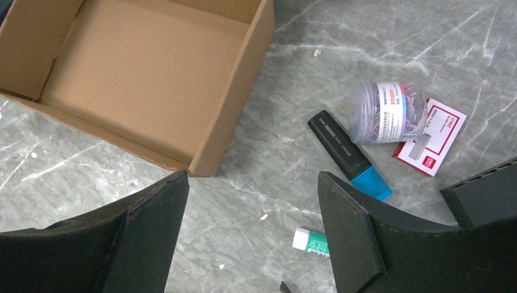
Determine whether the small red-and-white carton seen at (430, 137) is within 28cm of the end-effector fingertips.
yes
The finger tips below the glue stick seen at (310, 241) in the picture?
No.
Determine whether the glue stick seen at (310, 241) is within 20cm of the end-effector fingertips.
yes
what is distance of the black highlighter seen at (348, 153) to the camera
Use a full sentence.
The distance between the lens and the black highlighter seen at (348, 153) is 25.9cm.
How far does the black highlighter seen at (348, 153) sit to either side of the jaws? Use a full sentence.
The lateral offset of the black highlighter seen at (348, 153) from the gripper fingertips is 8.9cm to the right.
